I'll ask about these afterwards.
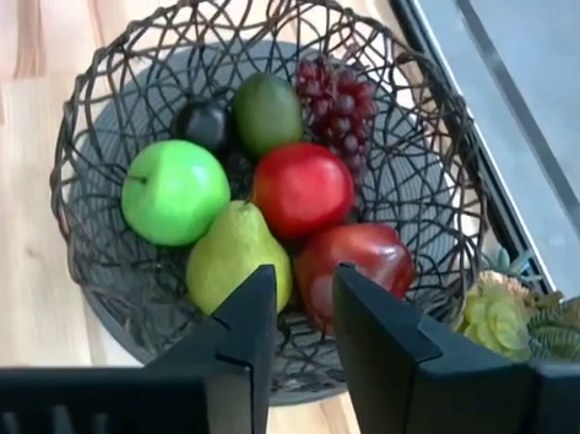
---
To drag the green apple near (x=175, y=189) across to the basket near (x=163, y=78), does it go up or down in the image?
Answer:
Up.
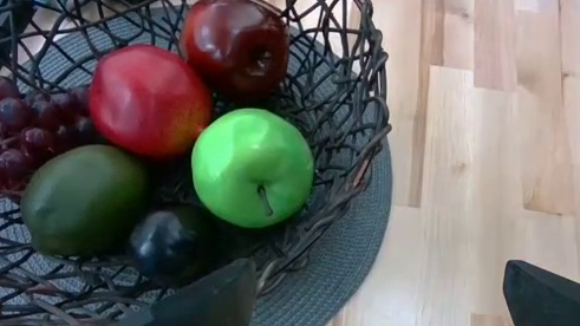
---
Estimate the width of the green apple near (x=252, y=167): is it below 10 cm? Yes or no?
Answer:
Yes.
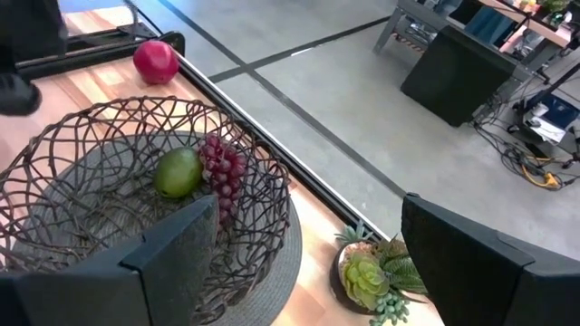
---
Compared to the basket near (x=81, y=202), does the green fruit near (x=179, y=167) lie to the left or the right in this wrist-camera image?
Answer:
Right.
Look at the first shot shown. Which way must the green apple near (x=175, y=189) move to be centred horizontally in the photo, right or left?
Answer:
Right.
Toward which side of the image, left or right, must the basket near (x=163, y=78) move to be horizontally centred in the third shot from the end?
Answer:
Right.
